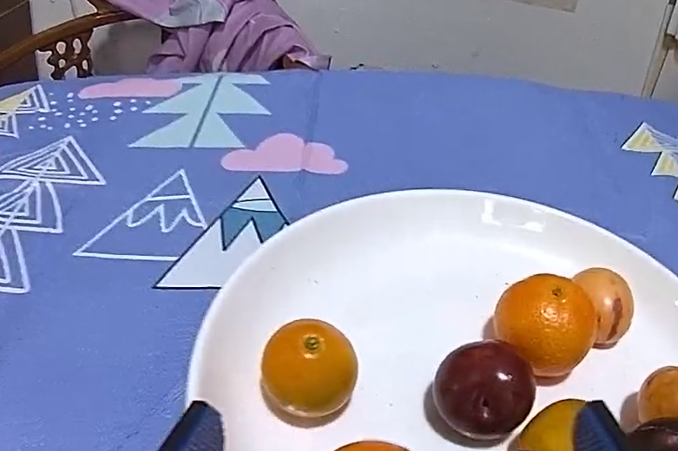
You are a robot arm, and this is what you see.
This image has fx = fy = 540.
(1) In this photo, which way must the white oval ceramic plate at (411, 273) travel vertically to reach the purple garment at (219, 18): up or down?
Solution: up
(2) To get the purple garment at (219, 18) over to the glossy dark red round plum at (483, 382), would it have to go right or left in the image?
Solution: right
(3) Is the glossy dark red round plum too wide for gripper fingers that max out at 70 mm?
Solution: no
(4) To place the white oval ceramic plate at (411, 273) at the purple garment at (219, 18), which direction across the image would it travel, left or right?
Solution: left
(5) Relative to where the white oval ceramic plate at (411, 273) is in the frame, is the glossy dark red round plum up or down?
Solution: down
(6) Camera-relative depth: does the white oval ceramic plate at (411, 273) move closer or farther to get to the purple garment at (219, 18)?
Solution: farther
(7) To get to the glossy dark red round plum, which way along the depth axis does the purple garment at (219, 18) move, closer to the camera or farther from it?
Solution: closer
